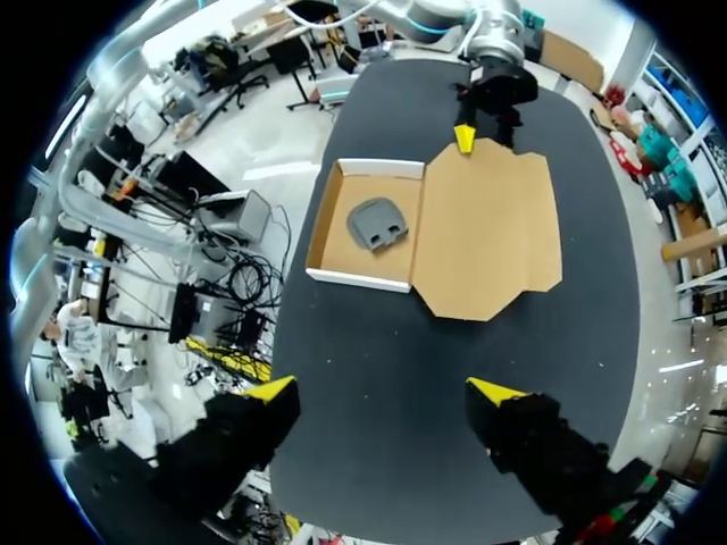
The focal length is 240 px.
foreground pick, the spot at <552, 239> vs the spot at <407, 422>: The spot at <552, 239>
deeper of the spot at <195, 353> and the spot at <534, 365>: The spot at <195, 353>
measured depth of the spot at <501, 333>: 30.9cm
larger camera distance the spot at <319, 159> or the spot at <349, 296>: The spot at <319, 159>
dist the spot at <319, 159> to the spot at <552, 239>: 148.1cm
